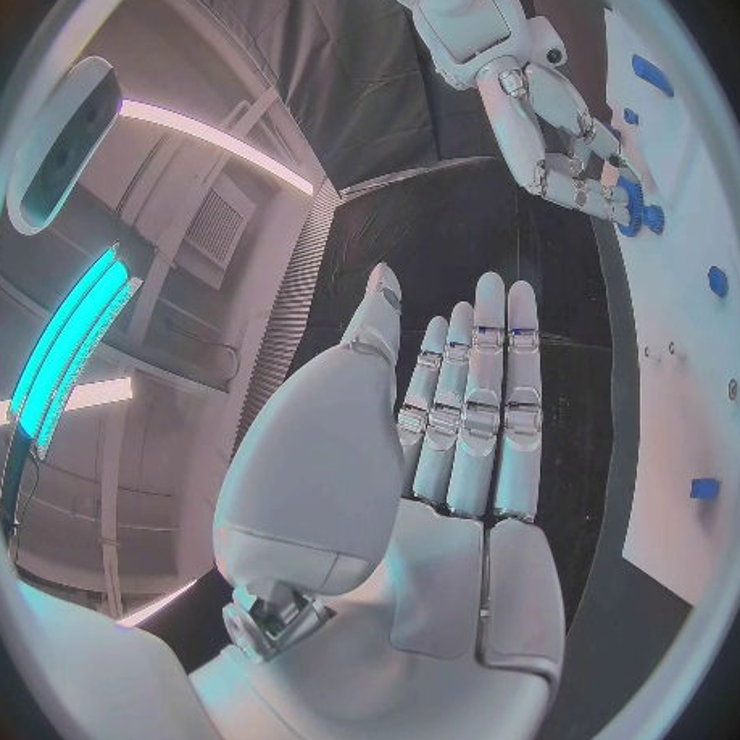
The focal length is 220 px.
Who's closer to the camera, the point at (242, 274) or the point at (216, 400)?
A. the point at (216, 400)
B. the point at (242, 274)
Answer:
A
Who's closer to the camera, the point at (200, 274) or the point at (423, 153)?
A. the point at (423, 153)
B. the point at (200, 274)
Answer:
A
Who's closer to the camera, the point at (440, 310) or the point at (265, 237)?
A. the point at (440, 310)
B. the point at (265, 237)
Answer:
A
